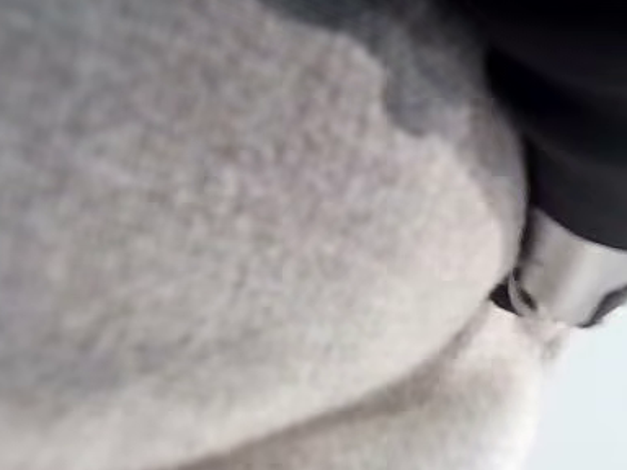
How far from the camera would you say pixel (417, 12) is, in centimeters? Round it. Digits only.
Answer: 7
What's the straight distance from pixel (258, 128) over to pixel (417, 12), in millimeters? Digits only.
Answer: 28
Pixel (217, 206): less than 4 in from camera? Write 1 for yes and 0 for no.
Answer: 1
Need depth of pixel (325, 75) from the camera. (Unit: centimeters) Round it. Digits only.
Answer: 7
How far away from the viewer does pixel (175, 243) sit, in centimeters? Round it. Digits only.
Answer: 7
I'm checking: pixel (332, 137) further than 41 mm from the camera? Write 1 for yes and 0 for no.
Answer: 1
